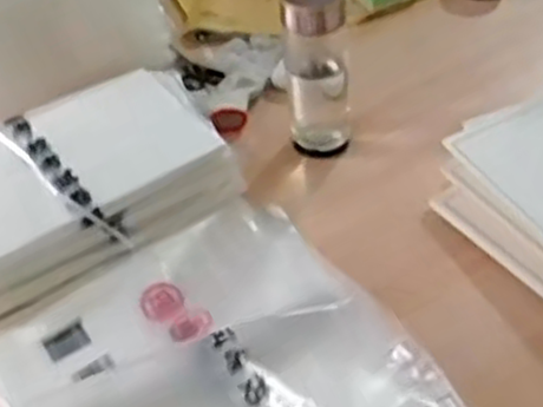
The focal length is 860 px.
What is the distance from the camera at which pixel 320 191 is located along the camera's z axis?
2.933 ft

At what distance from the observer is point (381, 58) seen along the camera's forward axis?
109.8 cm

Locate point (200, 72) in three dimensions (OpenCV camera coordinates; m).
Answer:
(-0.085, -0.157, 1.020)

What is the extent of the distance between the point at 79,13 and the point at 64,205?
0.27 m

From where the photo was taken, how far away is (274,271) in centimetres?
81.3

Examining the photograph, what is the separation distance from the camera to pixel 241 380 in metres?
0.62

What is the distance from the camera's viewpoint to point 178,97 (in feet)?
3.02

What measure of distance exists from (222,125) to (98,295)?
0.26m

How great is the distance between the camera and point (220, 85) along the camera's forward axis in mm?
993

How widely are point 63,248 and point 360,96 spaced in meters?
0.47

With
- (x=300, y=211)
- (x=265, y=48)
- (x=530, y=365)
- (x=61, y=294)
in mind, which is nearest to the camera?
(x=530, y=365)

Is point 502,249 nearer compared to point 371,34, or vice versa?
point 502,249

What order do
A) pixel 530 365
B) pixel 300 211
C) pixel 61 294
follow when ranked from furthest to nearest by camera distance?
pixel 300 211 → pixel 61 294 → pixel 530 365

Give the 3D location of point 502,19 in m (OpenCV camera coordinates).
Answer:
(0.305, -0.243, 1.109)

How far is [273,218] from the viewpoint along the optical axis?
85.2cm

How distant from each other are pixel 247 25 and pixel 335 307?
49.4cm

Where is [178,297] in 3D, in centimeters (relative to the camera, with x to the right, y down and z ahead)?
(-8.5, 8.6, 79.5)

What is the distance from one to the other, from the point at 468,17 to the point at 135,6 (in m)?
0.43

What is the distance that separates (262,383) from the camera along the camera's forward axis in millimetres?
613

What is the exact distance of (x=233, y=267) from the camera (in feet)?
2.68

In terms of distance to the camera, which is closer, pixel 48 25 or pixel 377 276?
pixel 377 276

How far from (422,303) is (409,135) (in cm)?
20.9

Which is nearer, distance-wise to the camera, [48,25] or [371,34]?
[48,25]
